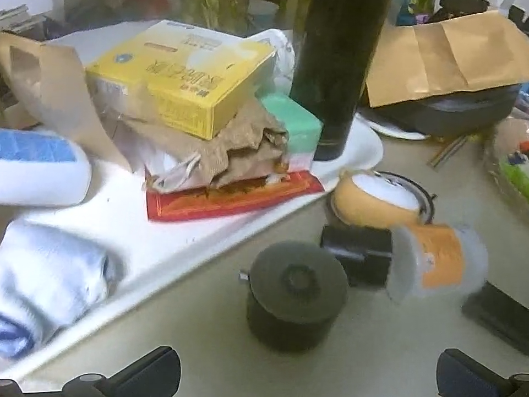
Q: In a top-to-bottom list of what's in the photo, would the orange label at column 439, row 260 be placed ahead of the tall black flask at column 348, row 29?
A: no
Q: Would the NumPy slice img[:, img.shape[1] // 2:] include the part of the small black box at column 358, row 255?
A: yes
